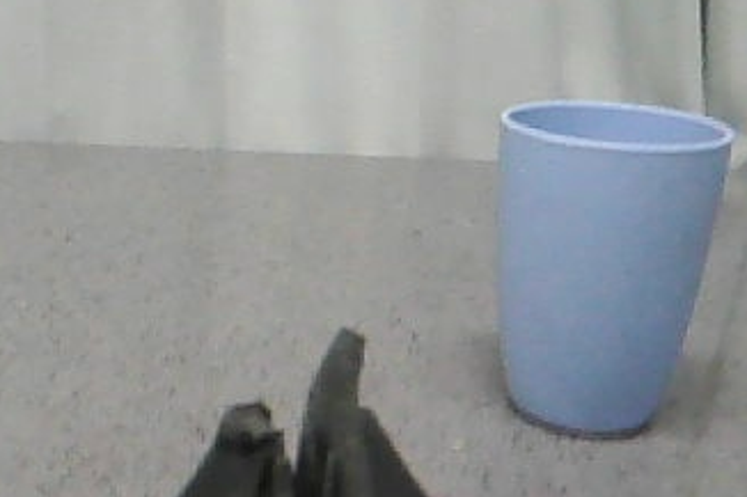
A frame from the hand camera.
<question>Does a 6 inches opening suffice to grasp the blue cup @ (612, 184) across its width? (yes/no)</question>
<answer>yes</answer>
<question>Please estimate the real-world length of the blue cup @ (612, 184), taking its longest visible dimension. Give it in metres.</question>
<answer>0.123 metres</answer>
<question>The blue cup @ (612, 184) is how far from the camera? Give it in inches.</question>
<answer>14.1 inches</answer>
